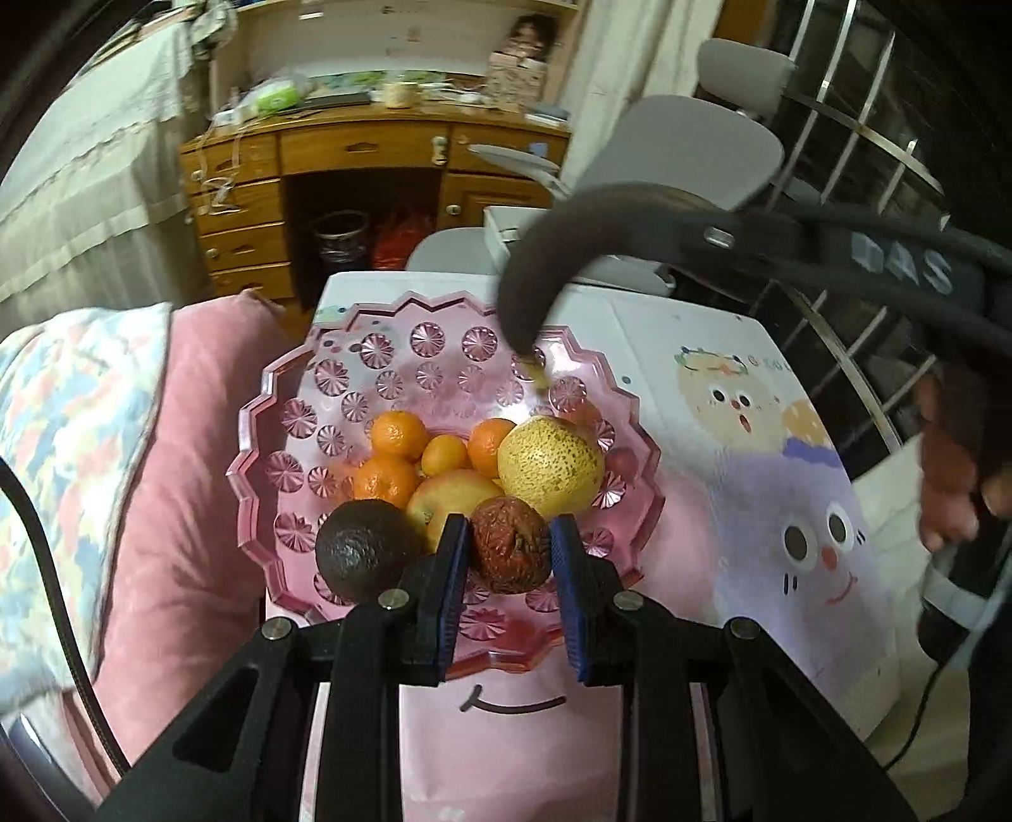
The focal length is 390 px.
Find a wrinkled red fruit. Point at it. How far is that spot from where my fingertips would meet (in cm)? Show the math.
Where the fingertips would meet: at (504, 532), depth ≈ 13.1 cm
Wrinkled red fruit: at (512, 552), depth ≈ 11.0 cm
Ahead = object depth − fingertip depth = 11.0 − 13.1 = -2.1 cm
Right of the fingertips ≈ 0.2 cm
Down from the fingertips ≈ 0.1 cm
Total distance = √(ahead² + right² + down²) = √((-2.1)² + 0.2² + 0.1²) = 2.1 cm
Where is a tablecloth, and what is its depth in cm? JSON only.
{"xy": [747, 481], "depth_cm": 34.4}
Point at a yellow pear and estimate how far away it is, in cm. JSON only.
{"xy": [551, 465], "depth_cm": 21.3}
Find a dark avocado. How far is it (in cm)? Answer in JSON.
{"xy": [363, 551], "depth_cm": 16.5}
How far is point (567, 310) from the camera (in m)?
0.44
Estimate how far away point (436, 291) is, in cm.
41.3
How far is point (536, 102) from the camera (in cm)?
95.8
